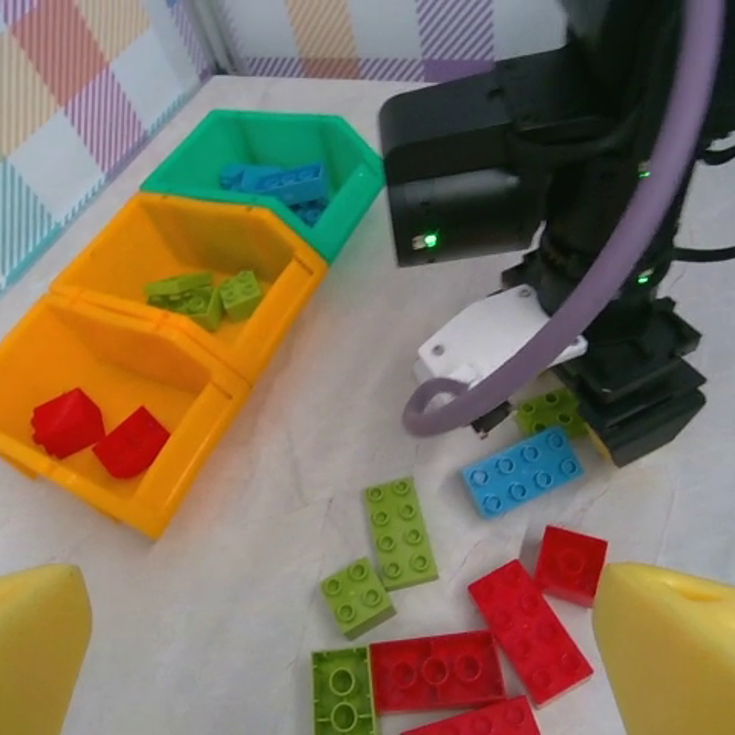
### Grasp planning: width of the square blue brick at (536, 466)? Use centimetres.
3.1 centimetres

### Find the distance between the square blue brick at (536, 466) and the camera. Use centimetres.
34.5 centimetres

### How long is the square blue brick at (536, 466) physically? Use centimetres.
6.6 centimetres

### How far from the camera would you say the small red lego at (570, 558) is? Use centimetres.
31.3 centimetres

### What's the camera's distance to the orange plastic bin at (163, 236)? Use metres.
0.535 metres

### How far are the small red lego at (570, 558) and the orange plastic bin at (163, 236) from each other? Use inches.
16.4 inches

